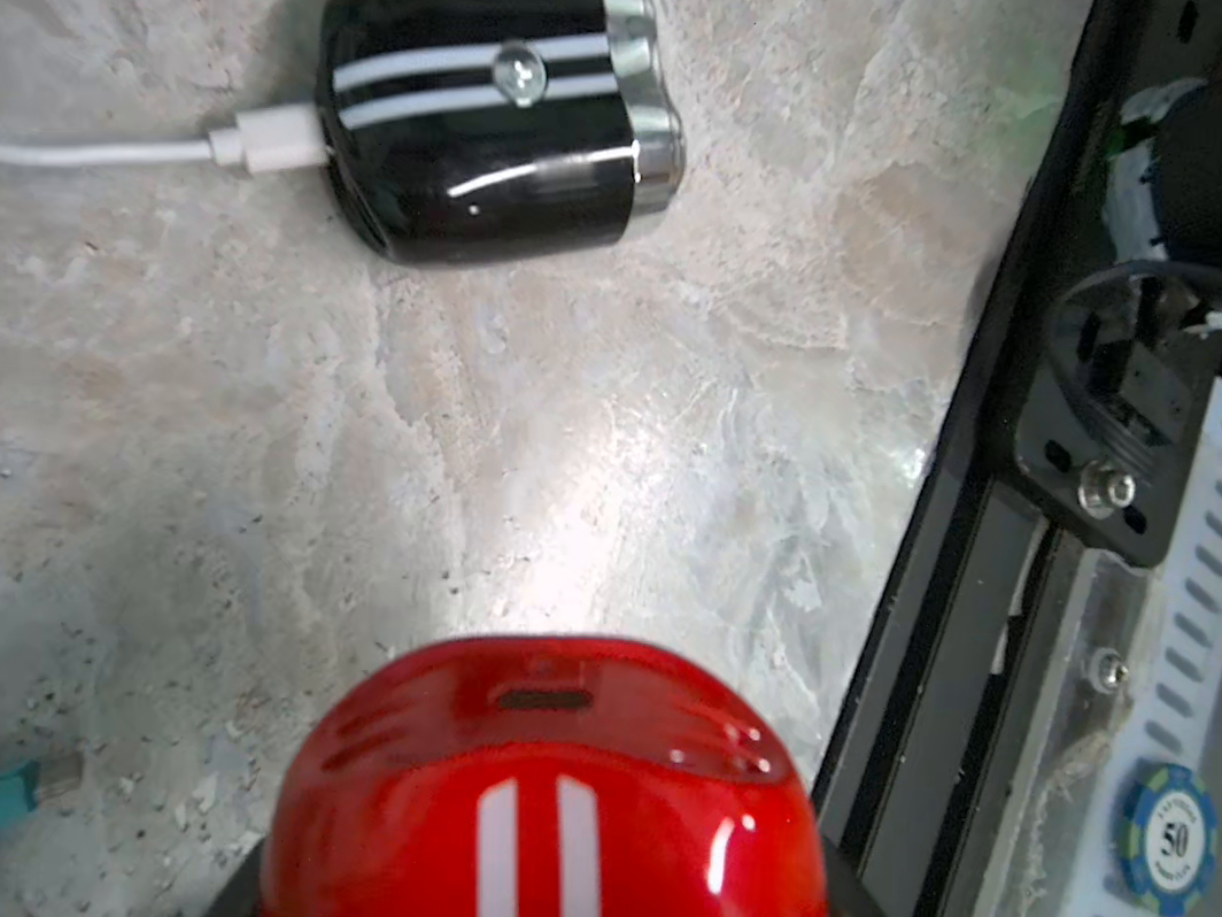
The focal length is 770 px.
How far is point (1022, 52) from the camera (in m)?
0.234
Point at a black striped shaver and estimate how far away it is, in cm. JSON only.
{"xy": [481, 105], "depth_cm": 14.2}
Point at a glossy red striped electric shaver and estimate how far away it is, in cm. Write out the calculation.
Location: (527, 799)
Opposite edges: (263, 869), (824, 869)
Apparent size = 824 - 263 = 561 px
Real size ≈ 5.2 cm
Distance from the camera = focal length · real size / apparent size = 770 · 5.2 / 561 = 7.1 cm
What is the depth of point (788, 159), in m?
0.202
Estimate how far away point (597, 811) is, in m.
0.066
